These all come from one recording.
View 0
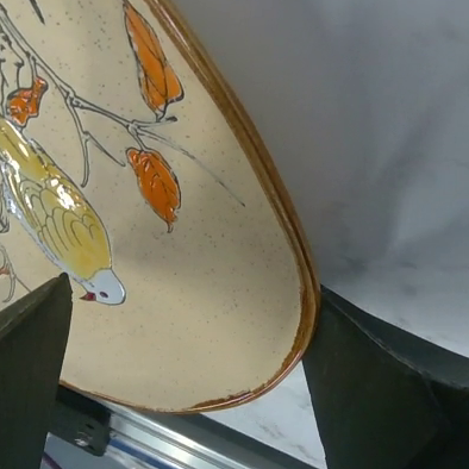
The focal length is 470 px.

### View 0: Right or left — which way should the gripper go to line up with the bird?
left

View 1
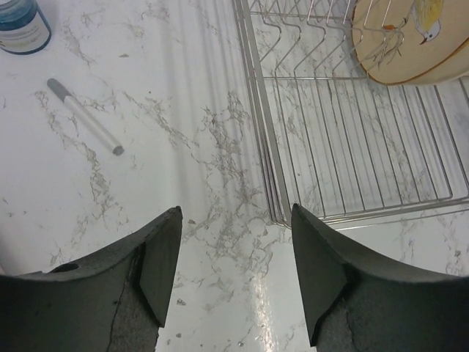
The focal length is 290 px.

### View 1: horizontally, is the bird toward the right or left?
right

